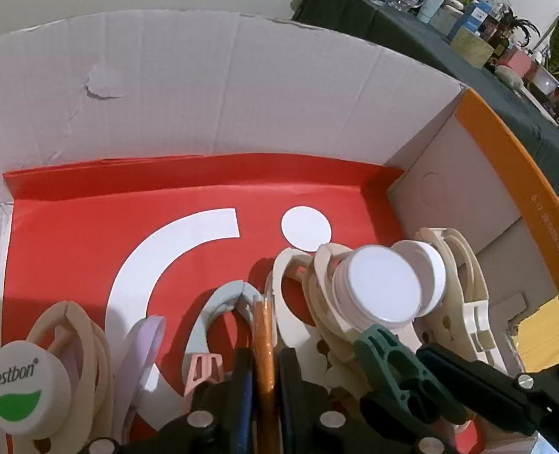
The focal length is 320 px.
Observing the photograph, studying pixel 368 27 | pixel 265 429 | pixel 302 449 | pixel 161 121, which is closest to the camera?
pixel 302 449

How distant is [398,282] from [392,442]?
7.3cm

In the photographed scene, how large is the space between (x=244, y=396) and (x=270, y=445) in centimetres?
2.4

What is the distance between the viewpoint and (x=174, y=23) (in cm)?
10.9

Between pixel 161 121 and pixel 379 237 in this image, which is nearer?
pixel 161 121

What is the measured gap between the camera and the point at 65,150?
13.6 centimetres

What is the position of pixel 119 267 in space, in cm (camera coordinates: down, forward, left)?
(1.8, 14.9, 8.1)

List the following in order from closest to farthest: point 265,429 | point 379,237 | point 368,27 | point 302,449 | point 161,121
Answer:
point 302,449
point 265,429
point 161,121
point 379,237
point 368,27

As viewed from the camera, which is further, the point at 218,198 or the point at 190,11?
the point at 218,198

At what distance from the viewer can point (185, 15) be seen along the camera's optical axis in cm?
10.7

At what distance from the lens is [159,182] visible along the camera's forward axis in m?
0.174

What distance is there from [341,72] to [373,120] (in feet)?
0.135

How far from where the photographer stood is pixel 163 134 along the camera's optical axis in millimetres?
152

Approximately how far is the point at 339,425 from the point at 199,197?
14.8 centimetres

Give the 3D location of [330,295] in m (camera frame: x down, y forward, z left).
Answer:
(0.027, 0.128, -0.021)

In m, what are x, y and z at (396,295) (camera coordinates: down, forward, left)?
(0.027, 0.123, -0.048)

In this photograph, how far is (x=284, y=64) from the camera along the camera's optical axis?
13.9 cm

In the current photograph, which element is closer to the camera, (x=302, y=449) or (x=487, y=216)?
(x=302, y=449)

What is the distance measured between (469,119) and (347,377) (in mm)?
163

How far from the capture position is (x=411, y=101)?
0.170 metres

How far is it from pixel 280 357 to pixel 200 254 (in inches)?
3.17

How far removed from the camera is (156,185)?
176 mm

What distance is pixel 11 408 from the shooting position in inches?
2.32
